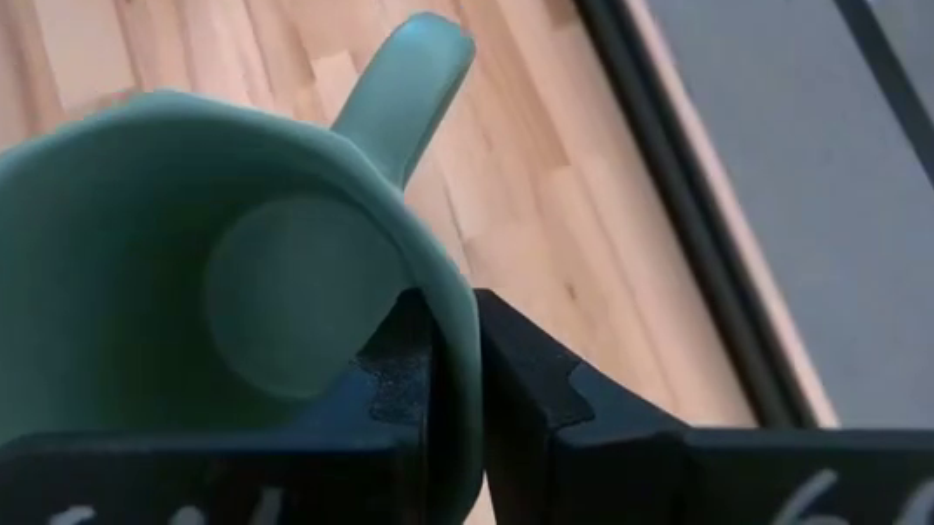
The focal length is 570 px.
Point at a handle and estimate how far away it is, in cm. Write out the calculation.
Pixel: (410, 81)
Opposite edges: (365, 71), (443, 114)
Span in pixels = √((443 - 365)² + (114 - 71)²) = 89 px
Physical span ≈ 1.6 cm
Depth = focal length × physical span / span in pixels = 570 × 1.6 / 89 = 10.2 cm
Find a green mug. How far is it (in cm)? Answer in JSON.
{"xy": [58, 335], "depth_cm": 11.3}
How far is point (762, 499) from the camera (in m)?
0.037
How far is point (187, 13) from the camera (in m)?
0.325
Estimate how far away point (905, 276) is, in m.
1.145
